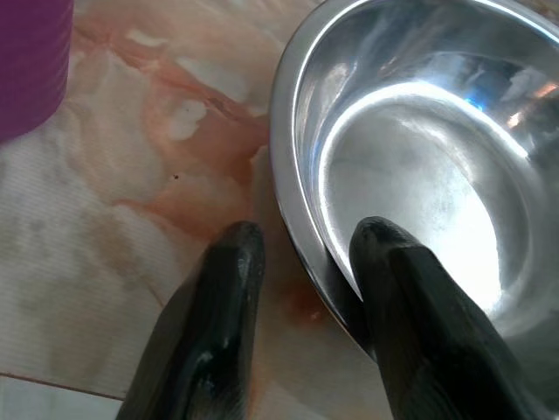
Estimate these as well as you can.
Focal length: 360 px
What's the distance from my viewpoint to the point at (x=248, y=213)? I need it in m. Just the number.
0.137
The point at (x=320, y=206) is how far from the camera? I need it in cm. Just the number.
13.3
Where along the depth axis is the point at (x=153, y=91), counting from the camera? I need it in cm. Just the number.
14.6
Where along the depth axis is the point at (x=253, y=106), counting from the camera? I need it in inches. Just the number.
6.4
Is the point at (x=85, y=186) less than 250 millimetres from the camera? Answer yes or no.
Yes.
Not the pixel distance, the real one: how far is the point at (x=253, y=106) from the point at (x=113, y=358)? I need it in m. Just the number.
0.116
